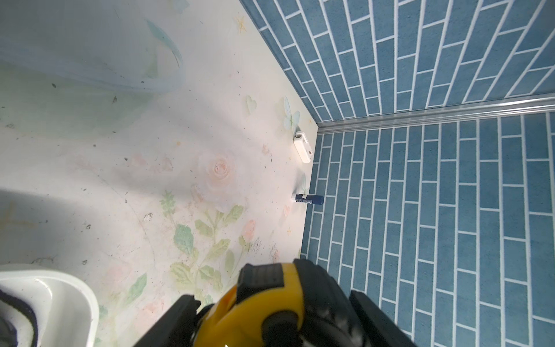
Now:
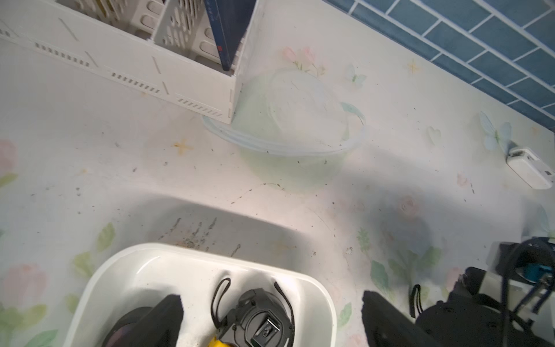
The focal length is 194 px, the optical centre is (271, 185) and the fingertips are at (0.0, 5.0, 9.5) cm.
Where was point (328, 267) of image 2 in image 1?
[113, 241]
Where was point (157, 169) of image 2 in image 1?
out of view
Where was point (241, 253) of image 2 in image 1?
out of view
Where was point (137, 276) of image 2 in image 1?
out of view
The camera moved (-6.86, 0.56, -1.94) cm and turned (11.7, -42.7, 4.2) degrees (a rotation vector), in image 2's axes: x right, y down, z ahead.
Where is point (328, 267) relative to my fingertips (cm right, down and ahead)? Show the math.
Match in image 1: (113, 241)
Lens distortion: small
With the camera's turn undone = (113, 241) rotated by (-11.7, 42.7, -4.2) degrees = (284, 275)
Disparity in x = 284 − 328 = -44 px
Pixels from centre = 284 − 271 = 13 px
Depth = (focal length × move right − pixels from centre × move ahead) / disparity = (194 × (-6.86) − 13 × (-1.94)) / (-44) = (-1330.84 − (-25.22)) / (-44) = -1305.62 / (-44) = 29.7 cm
Right of the camera ≈ 8.8 cm
Down from the camera ≈ 11.7 cm
From the fingertips = (right, down, depth) − fingertips = (8.8, 11.7, 29.7) − (0.0, 5.0, 9.5) = (8.8, 6.7, 20.2) cm
If I closed now, would that point be between the fingertips? no
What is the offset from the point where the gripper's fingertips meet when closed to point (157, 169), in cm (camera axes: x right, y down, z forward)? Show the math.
Match in image 1: out of view, so can't triangulate
Depth ≈ 24.8 cm
Right of the camera = (x − centre x) × depth / focal length = (157 − 271) × 24.8 / 194 = -14.6 cm
Down from the camera = (y − centre y) × depth / focal length = (169 − 185) × 24.8 / 194 = -2.0 cm
From the fingertips = (right, down, depth) − fingertips = (-14.6, -2.0, 24.8) − (0.0, 5.0, 9.5) = (-14.6, -7.0, 15.3) cm
If I closed now, would that point be between the fingertips? no
